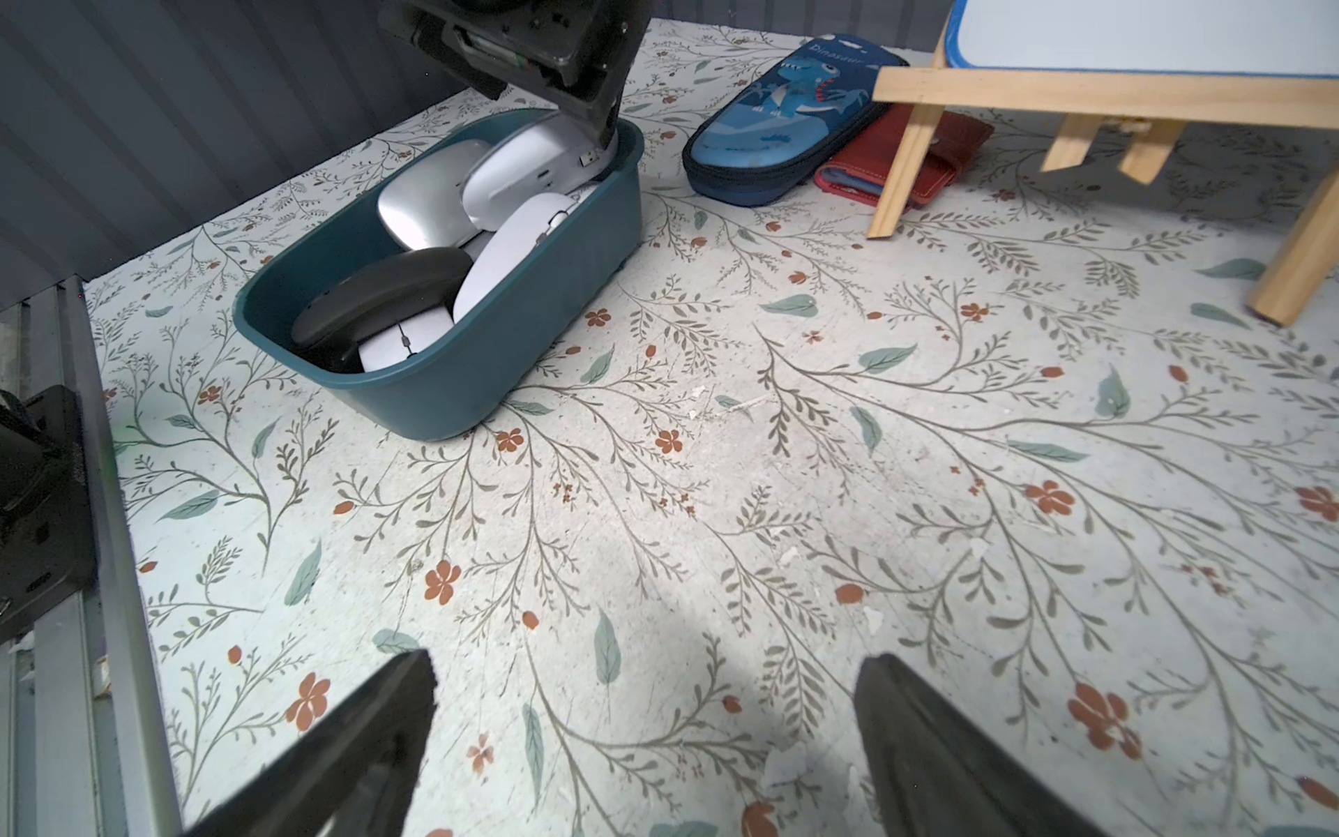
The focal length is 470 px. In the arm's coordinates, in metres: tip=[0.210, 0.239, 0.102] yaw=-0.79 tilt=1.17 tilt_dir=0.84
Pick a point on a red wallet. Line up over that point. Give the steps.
Red wallet: at (943, 160)
Where the gripper would land: (689, 746)
Gap right in the picture ≈ 0.193 m
Gap up in the picture ≈ 0.308 m
Picture right, in the arm's axes = (cos(yaw), sin(yaw)) = (cos(-0.79), sin(-0.79)) = (0.704, -0.710)
Picture up, in the arm's axes = (-sin(yaw), cos(yaw)) = (0.710, 0.704)
Move = gap right * picture right + gap up * picture up = 0.193 * (0.704, -0.710) + 0.308 * (0.710, 0.704) = (0.355, 0.080) m
Target = tip + move = (0.210, 0.239) + (0.355, 0.080) = (0.565, 0.319) m
Distance to move = sqrt(0.355^2 + 0.080^2) = 0.364 m
Lined up already (within 0.02 m)? 0.364 >= 0.02, so no
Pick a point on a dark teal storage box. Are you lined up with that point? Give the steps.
Dark teal storage box: at (508, 340)
Where the gripper would land: (689, 746)
Gap right in the picture ≈ -0.084 m
Gap up in the picture ≈ 0.162 m
Picture right, in the arm's axes = (cos(yaw), sin(yaw)) = (cos(-0.79), sin(-0.79)) = (0.704, -0.710)
Picture up, in the arm's axes = (-sin(yaw), cos(yaw)) = (0.710, 0.704)
Move = gap right * picture right + gap up * picture up = -0.084 * (0.704, -0.710) + 0.162 * (0.710, 0.704) = (0.056, 0.174) m
Target = tip + move = (0.210, 0.239) + (0.056, 0.174) = (0.266, 0.413) m
Distance to move = sqrt(0.056^2 + 0.174^2) = 0.183 m
Lined up (within 0.02 m)? 0.183 >= 0.02, so no
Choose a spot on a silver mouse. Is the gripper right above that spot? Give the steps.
Silver mouse: at (530, 175)
Where the gripper would land: (689, 746)
Gap right in the picture ≈ -0.077 m
Gap up in the picture ≈ 0.262 m
Picture right, in the arm's axes = (cos(yaw), sin(yaw)) = (cos(-0.79), sin(-0.79)) = (0.704, -0.710)
Picture up, in the arm's axes = (-sin(yaw), cos(yaw)) = (0.710, 0.704)
Move = gap right * picture right + gap up * picture up = -0.077 * (0.704, -0.710) + 0.262 * (0.710, 0.704) = (0.132, 0.239) m
Target = tip + move = (0.210, 0.239) + (0.132, 0.239) = (0.342, 0.478) m
Distance to move = sqrt(0.132^2 + 0.239^2) = 0.273 m
Lined up (within 0.02 m)? 0.273 >= 0.02, so no
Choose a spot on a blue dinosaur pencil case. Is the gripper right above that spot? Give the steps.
Blue dinosaur pencil case: at (783, 123)
Where the gripper would land: (689, 746)
Gap right in the picture ≈ 0.091 m
Gap up in the picture ≈ 0.352 m
Picture right, in the arm's axes = (cos(yaw), sin(yaw)) = (cos(-0.79), sin(-0.79)) = (0.704, -0.710)
Picture up, in the arm's axes = (-sin(yaw), cos(yaw)) = (0.710, 0.704)
Move = gap right * picture right + gap up * picture up = 0.091 * (0.704, -0.710) + 0.352 * (0.710, 0.704) = (0.314, 0.183) m
Target = tip + move = (0.210, 0.239) + (0.314, 0.183) = (0.524, 0.422) m
Distance to move = sqrt(0.314^2 + 0.183^2) = 0.363 m
Lined up (within 0.02 m)? 0.363 >= 0.02, so no
